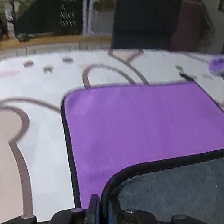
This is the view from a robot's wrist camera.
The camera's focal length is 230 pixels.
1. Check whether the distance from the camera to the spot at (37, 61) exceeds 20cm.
yes
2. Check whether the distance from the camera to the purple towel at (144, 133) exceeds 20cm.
yes
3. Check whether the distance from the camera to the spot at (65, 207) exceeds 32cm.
no
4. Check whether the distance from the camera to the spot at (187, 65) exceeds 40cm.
yes
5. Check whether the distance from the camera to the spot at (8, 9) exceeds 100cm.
yes
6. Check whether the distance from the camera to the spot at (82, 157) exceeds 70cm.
no
